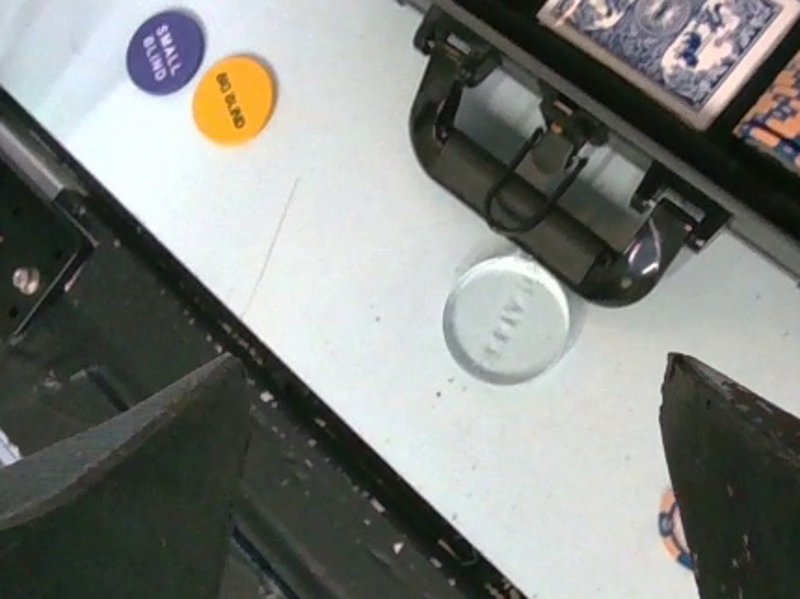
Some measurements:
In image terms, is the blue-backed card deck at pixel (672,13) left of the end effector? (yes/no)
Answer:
no
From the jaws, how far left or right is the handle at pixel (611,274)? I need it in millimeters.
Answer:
right by 64mm
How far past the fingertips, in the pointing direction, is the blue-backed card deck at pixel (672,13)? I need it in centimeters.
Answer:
around 21.9cm
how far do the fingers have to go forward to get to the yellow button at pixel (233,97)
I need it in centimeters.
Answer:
around 25.9cm
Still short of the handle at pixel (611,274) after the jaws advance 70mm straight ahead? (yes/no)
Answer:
yes
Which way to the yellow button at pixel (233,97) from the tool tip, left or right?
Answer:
left
